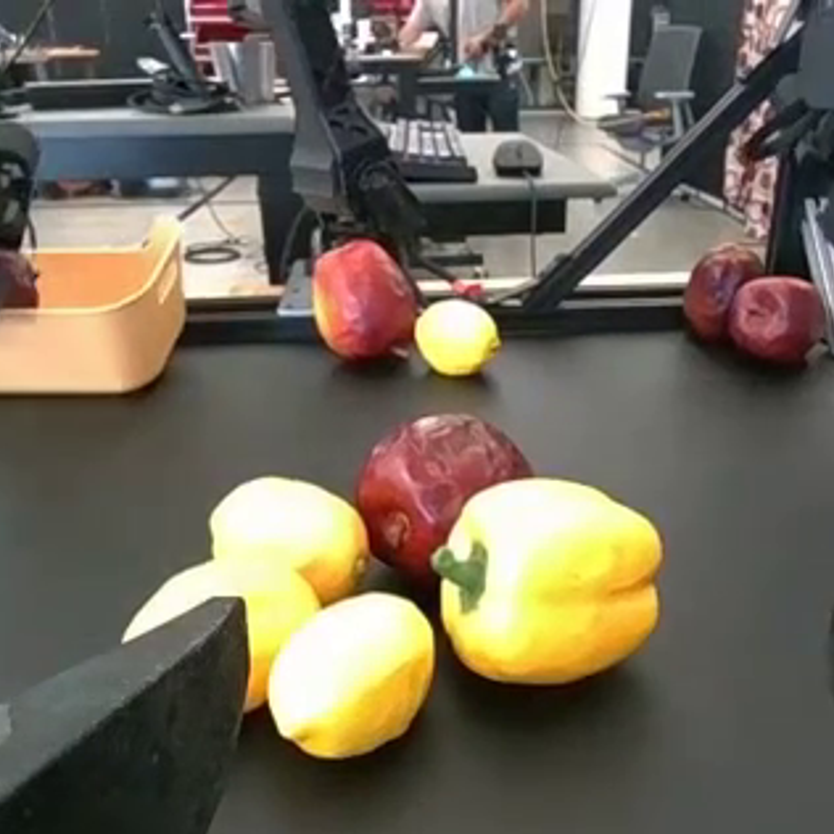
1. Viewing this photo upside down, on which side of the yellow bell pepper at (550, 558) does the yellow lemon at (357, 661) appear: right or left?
right
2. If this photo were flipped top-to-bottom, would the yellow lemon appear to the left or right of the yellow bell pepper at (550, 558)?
left
